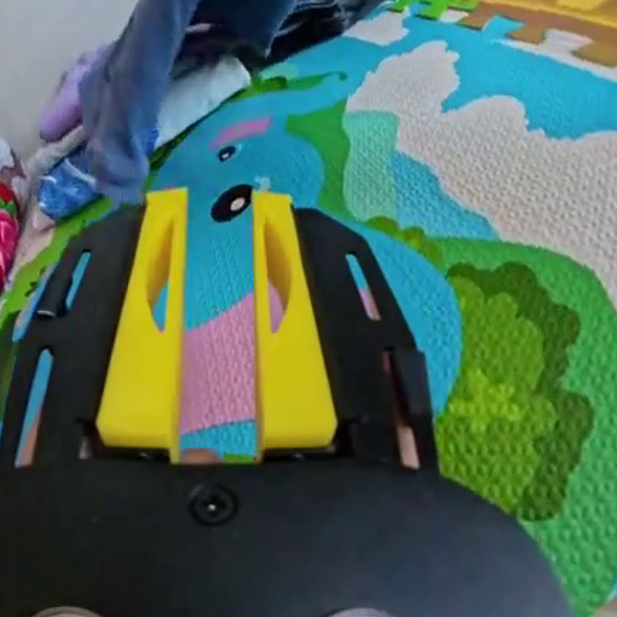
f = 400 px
The nearer to the camera, of the spot at 495,187 and the spot at 345,96, is the spot at 495,187.
From the viewpoint of this photo, the spot at 519,478 is one hundred sixty-four millimetres away.
Of the two, the spot at 469,193 and the spot at 362,391, the farther is the spot at 469,193.
The z-distance from the camera to the spot at 520,118 is two hundred sixty-two millimetres.
The spot at 19,265 lies at roughly five hundred seventy millimetres from the camera.
Between the spot at 520,118 and the spot at 19,265, the distance is seven hundred twenty-five millimetres.
The direct distance between the spot at 362,391 and the spot at 519,478 works out to one hundred thirty-five millimetres.
